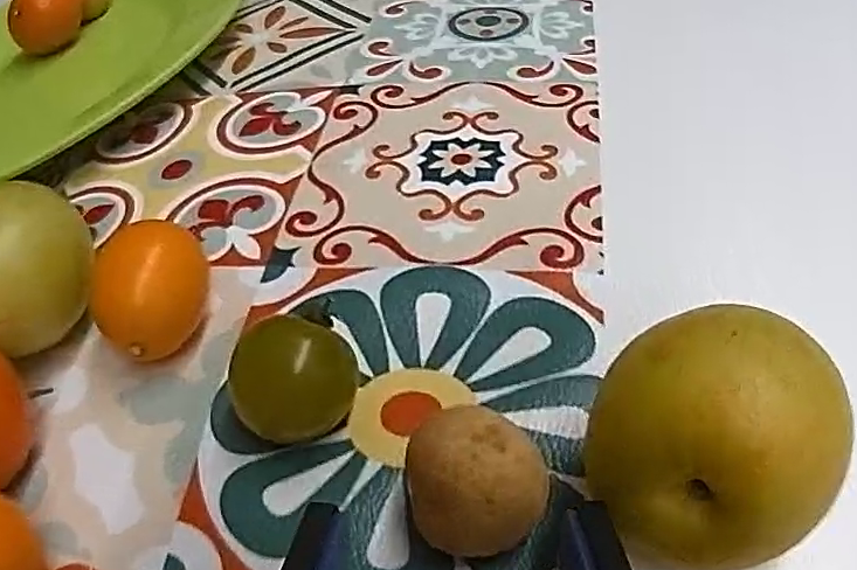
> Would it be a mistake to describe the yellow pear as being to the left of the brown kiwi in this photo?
yes
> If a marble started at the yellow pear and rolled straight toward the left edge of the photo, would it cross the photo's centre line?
yes
